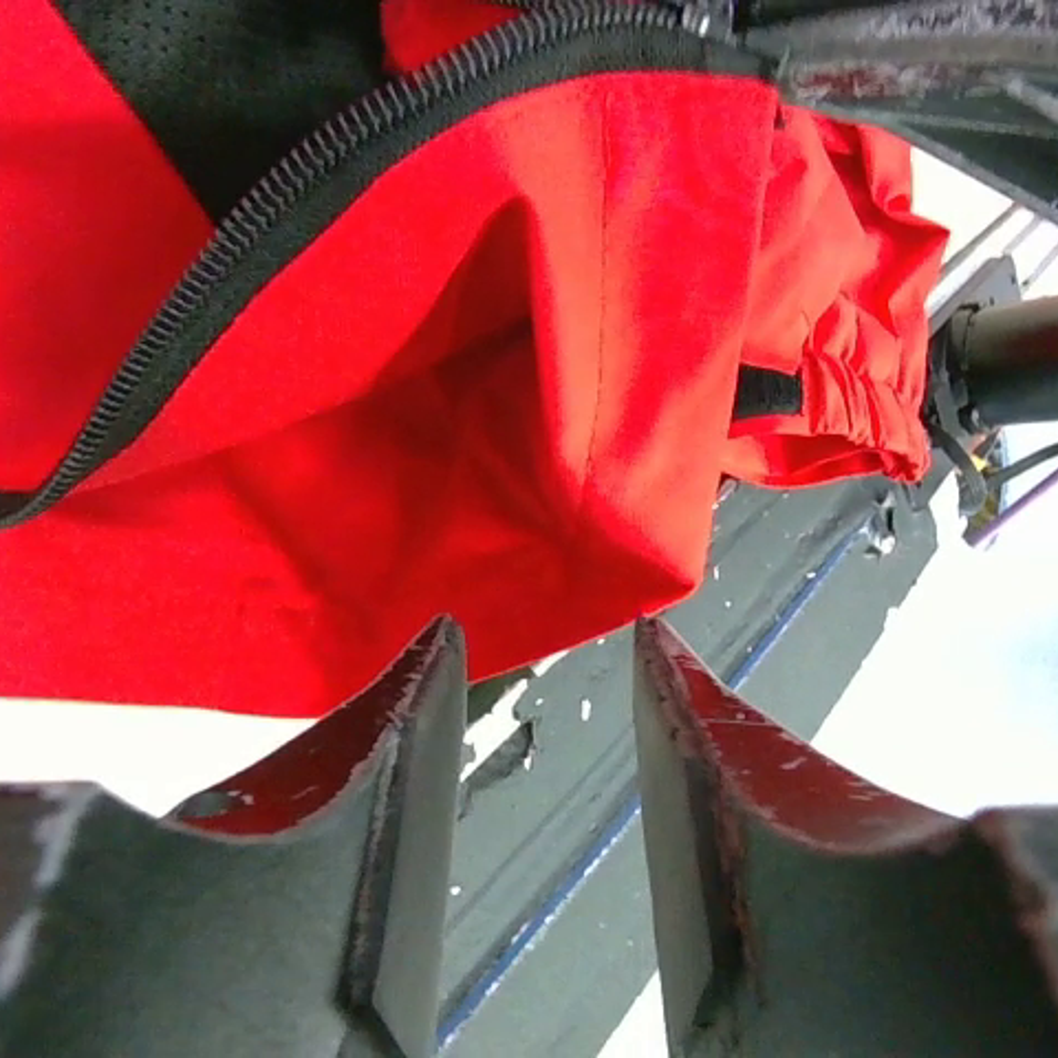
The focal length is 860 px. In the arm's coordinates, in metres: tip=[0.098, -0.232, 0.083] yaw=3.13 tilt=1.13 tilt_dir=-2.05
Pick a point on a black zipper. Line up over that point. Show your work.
Black zipper: pixel (558, 42)
Where the gripper would land: (385, 630)
Offset right in the picture ≈ -0.036 m, ignoring height (the point only appears right of the landing spot because of the viewpoint)
Offset up in the picture ≈ 0.074 m
Picture right, in the arm's axes = (cos(yaw), sin(yaw)) = (cos(3.13), sin(3.13)) = (-1.000, 0.012)
Picture up, in the arm's axes = (-sin(yaw), cos(yaw)) = (-0.012, -1.000)
Move = offset right * picture right + offset up * picture up = -0.036 * (-1.000, 0.012) + 0.074 * (-0.012, -1.000) = (0.035, -0.074) m
Target = tip + move = (0.098, -0.232) + (0.035, -0.074) = (0.133, -0.306) m
Length of the move = sqrt(0.035^2 + (-0.074)^2) = 0.082 m
Lined up before moving (within 0.02 m)? 0.082 >= 0.02, so no
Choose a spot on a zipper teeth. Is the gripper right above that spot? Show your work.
Zipper teeth: pixel (488, 56)
Where the gripper would land: (385, 630)
Offset right in the picture ≈ -0.043 m, ignoring height (the point only appears right of the landing spot because of the viewpoint)
Offset up in the picture ≈ 0.071 m
Picture right, in the arm's axes = (cos(yaw), sin(yaw)) = (cos(3.13), sin(3.13)) = (-1.000, 0.012)
Picture up, in the arm's axes = (-sin(yaw), cos(yaw)) = (-0.012, -1.000)
Move = offset right * picture right + offset up * picture up = -0.043 * (-1.000, 0.012) + 0.071 * (-0.012, -1.000) = (0.042, -0.072) m
Target = tip + move = (0.098, -0.232) + (0.042, -0.072) = (0.140, -0.304) m
Length of the move = sqrt(0.042^2 + (-0.072)^2) = 0.083 m
Lined up (within 0.02 m)? 0.083 >= 0.02, so no
